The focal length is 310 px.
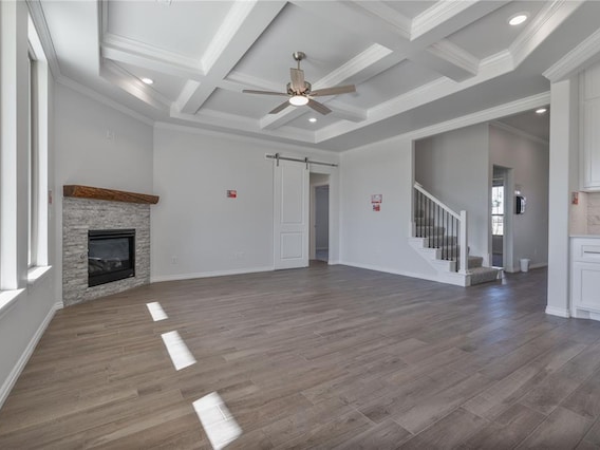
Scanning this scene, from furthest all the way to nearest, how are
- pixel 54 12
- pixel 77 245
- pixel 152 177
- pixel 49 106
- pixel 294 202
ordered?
pixel 294 202 > pixel 152 177 > pixel 77 245 > pixel 49 106 > pixel 54 12

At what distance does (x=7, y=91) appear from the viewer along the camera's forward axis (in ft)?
7.18

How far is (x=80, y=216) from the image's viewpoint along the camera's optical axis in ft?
13.8

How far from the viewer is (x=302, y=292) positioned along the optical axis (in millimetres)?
5001

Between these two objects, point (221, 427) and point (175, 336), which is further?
point (175, 336)

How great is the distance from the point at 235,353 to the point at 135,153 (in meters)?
4.12

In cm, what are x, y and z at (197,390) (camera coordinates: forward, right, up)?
(210, -71, -113)

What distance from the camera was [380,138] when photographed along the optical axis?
6903 millimetres

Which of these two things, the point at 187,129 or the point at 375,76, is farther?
the point at 187,129

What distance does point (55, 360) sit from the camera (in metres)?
2.51

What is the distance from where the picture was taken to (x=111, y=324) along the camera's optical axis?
11.1 ft

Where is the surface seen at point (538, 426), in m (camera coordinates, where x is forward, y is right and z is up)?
(1.76, 1.35, -1.14)

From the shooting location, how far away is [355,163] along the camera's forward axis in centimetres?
782

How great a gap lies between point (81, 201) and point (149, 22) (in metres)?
2.49

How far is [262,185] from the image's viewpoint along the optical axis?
6999 mm

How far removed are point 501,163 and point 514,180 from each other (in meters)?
0.71

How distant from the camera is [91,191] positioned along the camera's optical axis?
13.5 feet

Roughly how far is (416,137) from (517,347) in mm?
4534

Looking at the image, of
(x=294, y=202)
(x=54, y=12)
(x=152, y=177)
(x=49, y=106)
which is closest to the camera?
(x=54, y=12)

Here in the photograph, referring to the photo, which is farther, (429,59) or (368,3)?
(429,59)

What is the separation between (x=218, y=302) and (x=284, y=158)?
13.4 ft

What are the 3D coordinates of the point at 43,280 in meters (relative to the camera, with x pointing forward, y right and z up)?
(3.18, -2.67, -0.58)

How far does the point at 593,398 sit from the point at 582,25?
322cm
